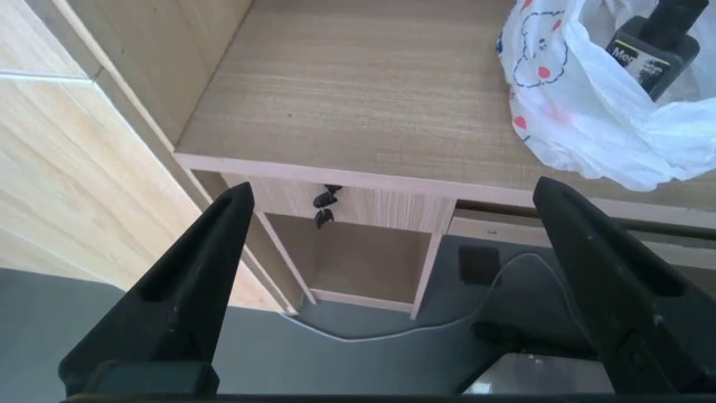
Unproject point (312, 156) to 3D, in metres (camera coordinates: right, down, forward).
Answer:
(-0.048, -0.058, 0.395)

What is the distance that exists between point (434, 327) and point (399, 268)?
19.9 centimetres

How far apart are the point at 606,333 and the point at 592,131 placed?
284 millimetres

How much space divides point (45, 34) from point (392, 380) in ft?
3.046

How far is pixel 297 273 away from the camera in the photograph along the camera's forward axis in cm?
83.1

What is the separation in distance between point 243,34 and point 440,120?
1.007ft

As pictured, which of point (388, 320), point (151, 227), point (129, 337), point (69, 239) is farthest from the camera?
point (388, 320)

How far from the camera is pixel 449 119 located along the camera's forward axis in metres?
0.415

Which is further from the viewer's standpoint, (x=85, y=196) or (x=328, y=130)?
(x=85, y=196)

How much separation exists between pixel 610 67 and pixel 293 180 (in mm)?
326

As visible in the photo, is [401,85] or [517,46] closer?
[517,46]

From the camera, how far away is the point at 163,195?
473mm

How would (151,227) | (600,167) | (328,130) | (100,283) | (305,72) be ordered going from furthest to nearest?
(100,283), (151,227), (305,72), (328,130), (600,167)

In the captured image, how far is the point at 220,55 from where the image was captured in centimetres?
48.1

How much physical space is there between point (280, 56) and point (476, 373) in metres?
0.865

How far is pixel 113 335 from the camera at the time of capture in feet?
0.242

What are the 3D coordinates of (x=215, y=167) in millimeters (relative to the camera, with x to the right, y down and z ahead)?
(-163, -49, 419)

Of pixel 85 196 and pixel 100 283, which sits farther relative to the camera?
pixel 100 283

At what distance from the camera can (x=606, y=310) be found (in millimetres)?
92

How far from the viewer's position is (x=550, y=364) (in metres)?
0.931

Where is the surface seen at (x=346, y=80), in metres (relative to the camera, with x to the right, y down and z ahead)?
(-0.014, -0.161, 0.452)

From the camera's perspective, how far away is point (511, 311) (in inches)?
39.49

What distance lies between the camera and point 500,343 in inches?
37.94
